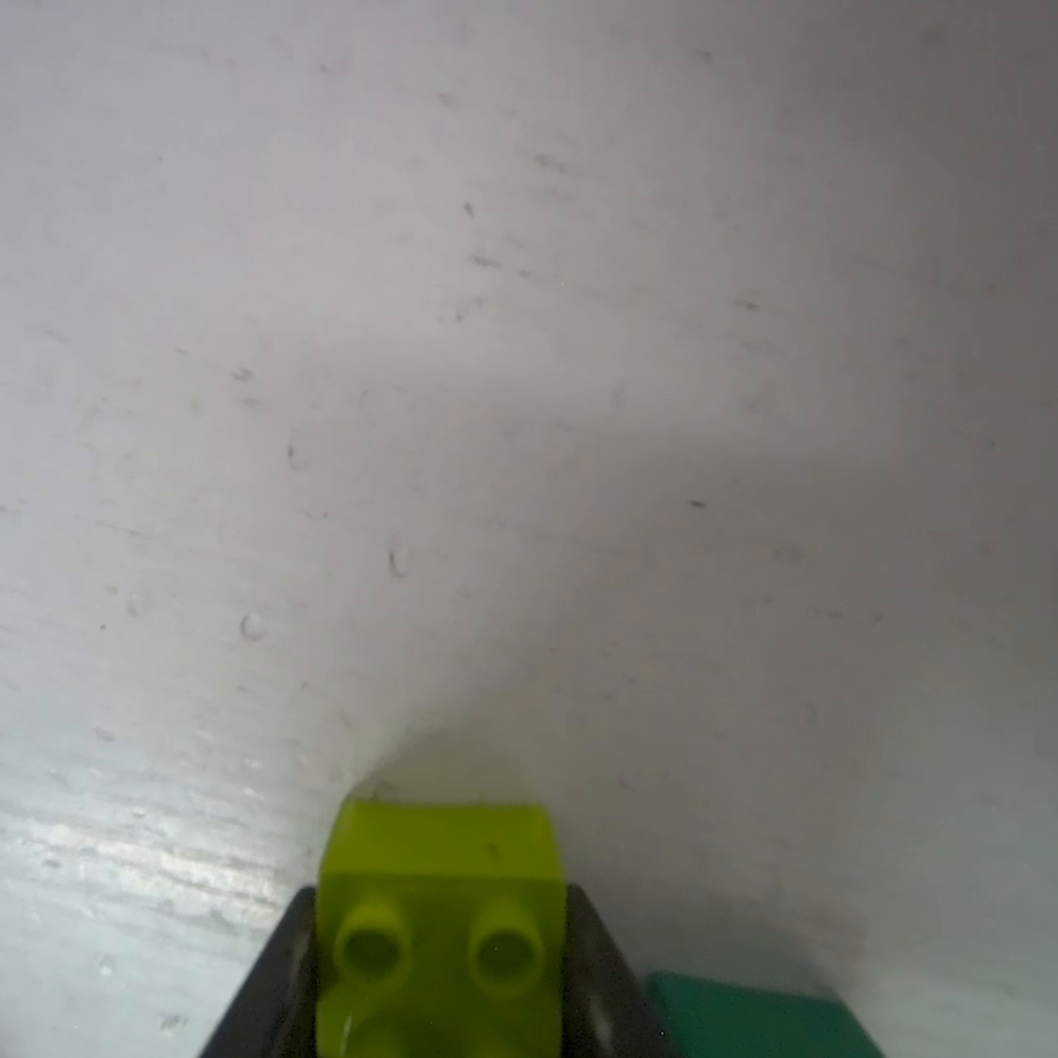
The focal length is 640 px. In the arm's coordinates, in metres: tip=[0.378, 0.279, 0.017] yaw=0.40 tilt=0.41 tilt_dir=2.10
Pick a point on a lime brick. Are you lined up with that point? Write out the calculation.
Lime brick: pixel (440, 965)
Going straight down, the gripper lands at: (442, 922)
Offset right in the picture: about 0.000 m
Offset up in the picture: about 0.005 m (measured parallel to the ground, though from here the point appears below the landing spot)
Picture right, in the arm's axes = (cos(yaw), sin(yaw)) = (cos(0.40), sin(0.40)) = (0.921, 0.389)
Picture up, in the arm's axes = (-sin(yaw), cos(yaw)) = (-0.389, 0.921)
Move = offset right * picture right + offset up * picture up = 0.000 * (0.921, 0.389) + 0.005 * (-0.389, 0.921) = (-0.002, 0.005) m
Goal = tip + move = (0.378, 0.279) + (-0.002, 0.005) = (0.376, 0.284) m
Length of the move = sqrt((-0.002)^2 + 0.005^2) = 0.005 m
Lined up (within 0.02 m)? 0.005 < 0.02, so yes
